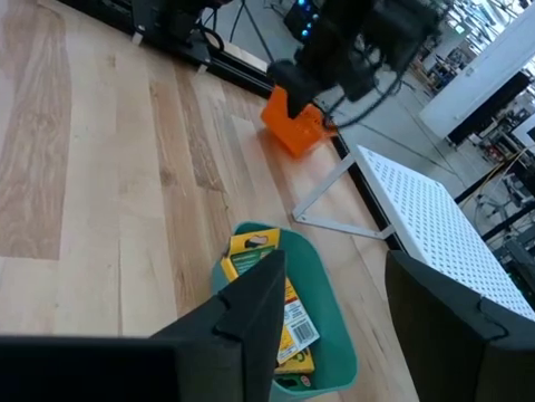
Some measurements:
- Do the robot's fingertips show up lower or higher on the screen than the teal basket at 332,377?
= higher
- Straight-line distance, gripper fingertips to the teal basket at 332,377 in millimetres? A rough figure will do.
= 247
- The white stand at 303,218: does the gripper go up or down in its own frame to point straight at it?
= down
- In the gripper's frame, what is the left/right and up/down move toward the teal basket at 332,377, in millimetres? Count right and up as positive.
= (16, -198)
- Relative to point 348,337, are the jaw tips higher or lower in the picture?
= higher
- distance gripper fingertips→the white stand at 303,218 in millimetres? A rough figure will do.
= 413
